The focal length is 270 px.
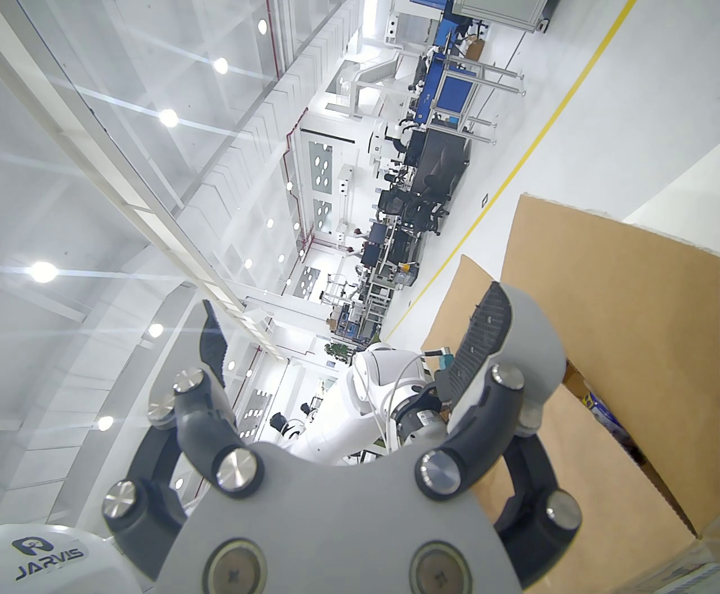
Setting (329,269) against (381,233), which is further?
(329,269)

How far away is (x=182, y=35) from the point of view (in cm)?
300.6

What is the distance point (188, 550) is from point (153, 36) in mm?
4560

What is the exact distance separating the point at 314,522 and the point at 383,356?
366 mm

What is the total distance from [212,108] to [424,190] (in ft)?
11.537

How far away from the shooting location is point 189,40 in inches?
122.89

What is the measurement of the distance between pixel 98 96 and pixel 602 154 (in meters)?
4.477

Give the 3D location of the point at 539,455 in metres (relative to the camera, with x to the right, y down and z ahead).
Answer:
(0.053, 0.048, 0.072)

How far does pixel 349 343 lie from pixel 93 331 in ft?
15.509

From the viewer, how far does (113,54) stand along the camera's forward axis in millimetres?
2498

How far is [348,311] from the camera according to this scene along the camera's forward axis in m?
6.641

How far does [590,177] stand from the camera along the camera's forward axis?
1.338 m

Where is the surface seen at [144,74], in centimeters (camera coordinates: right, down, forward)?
(-246.4, -250.7, 288.5)

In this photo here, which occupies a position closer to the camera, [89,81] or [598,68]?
[598,68]

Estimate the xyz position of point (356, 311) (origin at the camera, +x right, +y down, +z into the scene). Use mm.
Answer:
(60, 596, 6501)

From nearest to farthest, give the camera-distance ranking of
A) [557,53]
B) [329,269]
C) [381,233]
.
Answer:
[557,53] → [381,233] → [329,269]

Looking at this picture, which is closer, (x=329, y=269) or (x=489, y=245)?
(x=489, y=245)

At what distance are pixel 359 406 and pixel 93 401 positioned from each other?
562.7cm

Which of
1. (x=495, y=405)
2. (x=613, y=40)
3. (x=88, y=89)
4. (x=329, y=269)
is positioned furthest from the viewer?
(x=329, y=269)

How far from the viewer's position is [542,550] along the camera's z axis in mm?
53

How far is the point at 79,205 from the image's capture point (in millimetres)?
3289

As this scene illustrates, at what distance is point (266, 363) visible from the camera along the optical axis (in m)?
7.394

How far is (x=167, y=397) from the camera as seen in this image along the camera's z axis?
7.8 cm
